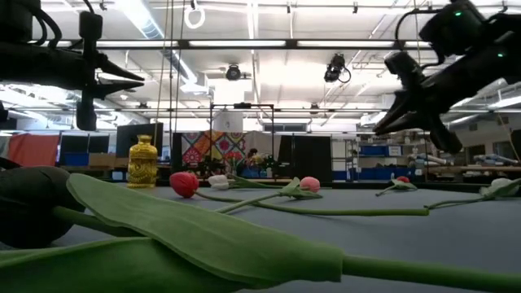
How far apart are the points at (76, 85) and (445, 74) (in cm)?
56.4
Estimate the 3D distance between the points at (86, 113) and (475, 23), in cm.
61.3
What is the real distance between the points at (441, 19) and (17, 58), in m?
0.61
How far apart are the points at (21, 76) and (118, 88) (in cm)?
12.4
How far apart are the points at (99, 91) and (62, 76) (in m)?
0.05
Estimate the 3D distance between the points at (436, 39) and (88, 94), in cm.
56.3
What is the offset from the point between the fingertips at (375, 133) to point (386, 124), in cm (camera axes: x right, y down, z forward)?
0.9, -1.4, -1.7
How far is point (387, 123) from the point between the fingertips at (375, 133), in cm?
2.7
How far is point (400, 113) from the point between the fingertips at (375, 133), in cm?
5.1
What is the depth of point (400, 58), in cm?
38.9
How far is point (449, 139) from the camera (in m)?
0.40
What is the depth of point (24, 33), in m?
0.40
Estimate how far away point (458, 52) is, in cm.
40.9
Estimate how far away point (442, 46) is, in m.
0.41
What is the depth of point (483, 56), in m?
0.38
